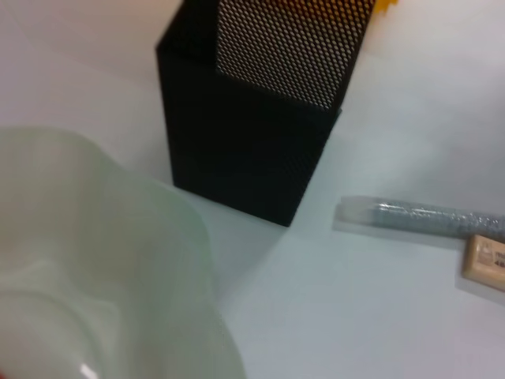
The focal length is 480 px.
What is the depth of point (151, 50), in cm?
31.6
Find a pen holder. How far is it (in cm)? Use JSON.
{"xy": [252, 134], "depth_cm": 20.1}
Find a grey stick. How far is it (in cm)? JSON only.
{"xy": [422, 215], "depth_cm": 26.6}
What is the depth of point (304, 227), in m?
0.271
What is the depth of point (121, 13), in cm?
32.8
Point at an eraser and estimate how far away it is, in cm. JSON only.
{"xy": [489, 259], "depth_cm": 25.7}
